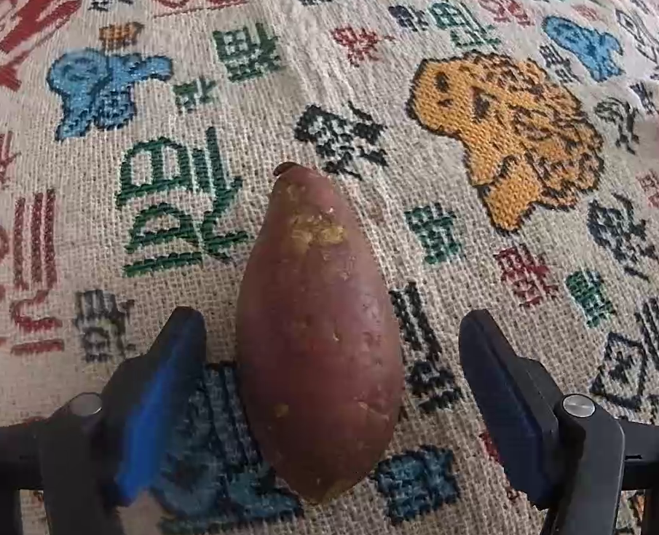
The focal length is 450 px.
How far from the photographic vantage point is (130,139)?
15.2 centimetres

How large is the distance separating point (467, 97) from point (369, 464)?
0.492 feet

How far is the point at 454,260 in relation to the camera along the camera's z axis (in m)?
0.145

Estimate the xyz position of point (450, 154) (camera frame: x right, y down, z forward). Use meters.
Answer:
(0.045, -0.041, 0.160)

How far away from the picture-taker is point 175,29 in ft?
0.587

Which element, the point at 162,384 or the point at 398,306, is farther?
the point at 398,306

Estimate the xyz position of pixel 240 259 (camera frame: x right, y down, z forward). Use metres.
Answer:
(-0.027, -0.002, 0.138)

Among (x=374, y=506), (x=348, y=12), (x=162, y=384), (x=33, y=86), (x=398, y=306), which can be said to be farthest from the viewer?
(x=348, y=12)

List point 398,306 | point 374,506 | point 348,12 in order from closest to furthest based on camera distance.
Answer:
point 374,506, point 398,306, point 348,12

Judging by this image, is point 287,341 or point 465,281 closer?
point 287,341

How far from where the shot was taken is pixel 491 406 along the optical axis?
0.094 m

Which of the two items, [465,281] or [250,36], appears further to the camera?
[250,36]

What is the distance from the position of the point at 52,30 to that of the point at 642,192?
0.979 ft

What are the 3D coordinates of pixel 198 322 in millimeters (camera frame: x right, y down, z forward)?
(-33, 15, 112)

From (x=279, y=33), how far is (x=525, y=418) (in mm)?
177

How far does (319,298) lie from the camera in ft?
0.322

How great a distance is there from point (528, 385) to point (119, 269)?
0.119 metres

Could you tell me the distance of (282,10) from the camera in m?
0.186

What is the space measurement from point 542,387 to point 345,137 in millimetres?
113

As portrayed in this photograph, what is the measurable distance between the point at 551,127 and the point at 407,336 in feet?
0.379

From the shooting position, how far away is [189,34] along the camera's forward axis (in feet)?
0.587

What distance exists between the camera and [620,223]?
0.157m

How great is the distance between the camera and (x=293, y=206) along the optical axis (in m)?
0.110
